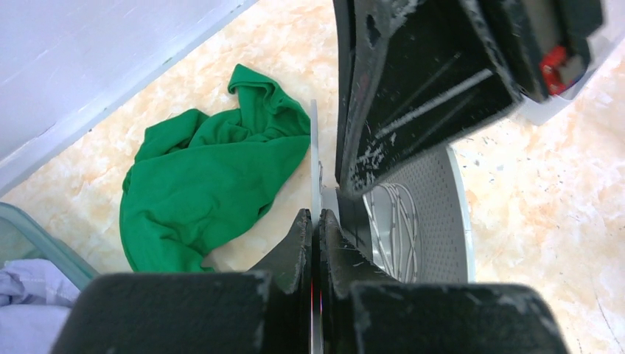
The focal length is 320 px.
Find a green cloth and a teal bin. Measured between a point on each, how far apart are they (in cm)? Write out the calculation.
Green cloth: at (215, 162), depth ≈ 35.5 cm
Teal bin: at (29, 234), depth ≈ 31.7 cm
Difference in the image plane ≈ 19.1 cm
Depth difference = 35.5 − 31.7 = 3.8 cm
Total distance = √(difference in the image plane² + depth difference²) = √(19.1² + 3.8²) = 19.5 cm
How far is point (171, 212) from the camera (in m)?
0.336
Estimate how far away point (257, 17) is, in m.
0.488
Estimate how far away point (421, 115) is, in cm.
12.8
